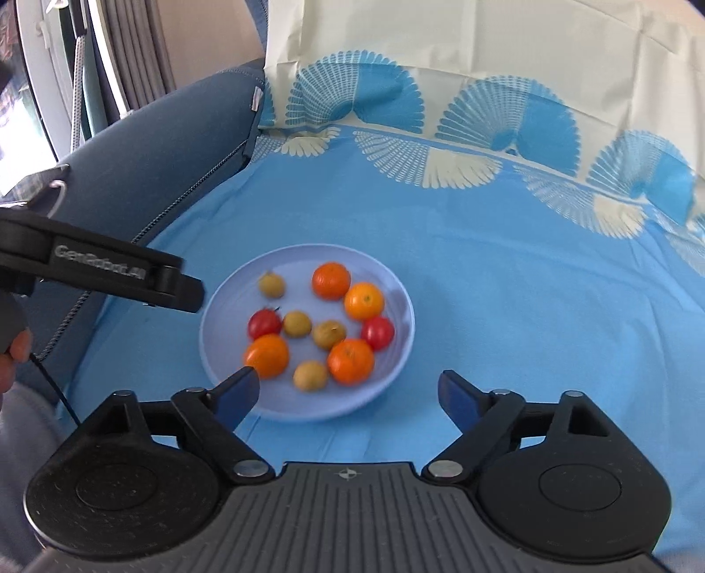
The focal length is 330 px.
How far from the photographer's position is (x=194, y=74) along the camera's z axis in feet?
2.490

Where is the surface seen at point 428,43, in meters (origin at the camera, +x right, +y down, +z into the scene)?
(0.132, -0.424, 0.423)

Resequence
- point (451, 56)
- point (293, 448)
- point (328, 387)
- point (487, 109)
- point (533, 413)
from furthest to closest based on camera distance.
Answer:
1. point (487, 109)
2. point (451, 56)
3. point (328, 387)
4. point (293, 448)
5. point (533, 413)

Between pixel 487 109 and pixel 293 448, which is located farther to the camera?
pixel 487 109

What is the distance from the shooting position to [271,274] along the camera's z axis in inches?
13.27

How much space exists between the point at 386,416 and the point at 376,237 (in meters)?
0.219

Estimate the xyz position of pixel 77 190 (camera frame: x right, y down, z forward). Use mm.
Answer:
(-321, -125, 274)

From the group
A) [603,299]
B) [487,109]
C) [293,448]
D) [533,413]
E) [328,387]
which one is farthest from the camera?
[487,109]

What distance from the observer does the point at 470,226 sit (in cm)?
39.9

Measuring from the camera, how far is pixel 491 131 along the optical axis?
19.19 inches

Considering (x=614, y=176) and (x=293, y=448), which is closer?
(x=293, y=448)

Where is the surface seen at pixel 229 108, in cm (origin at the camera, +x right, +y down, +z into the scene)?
(-21.1, -32.9, 48.5)

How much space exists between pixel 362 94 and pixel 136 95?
2.251 ft

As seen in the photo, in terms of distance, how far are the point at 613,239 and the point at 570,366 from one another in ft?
0.867

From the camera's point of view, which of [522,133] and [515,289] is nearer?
[515,289]

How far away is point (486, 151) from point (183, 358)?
0.561 m

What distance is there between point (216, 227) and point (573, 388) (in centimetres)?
46.4

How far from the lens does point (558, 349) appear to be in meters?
0.279

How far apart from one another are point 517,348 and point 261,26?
753 mm

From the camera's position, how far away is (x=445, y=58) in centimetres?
43.1

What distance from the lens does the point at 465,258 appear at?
0.364 meters

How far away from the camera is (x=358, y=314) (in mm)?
299

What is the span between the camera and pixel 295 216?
42.6 centimetres
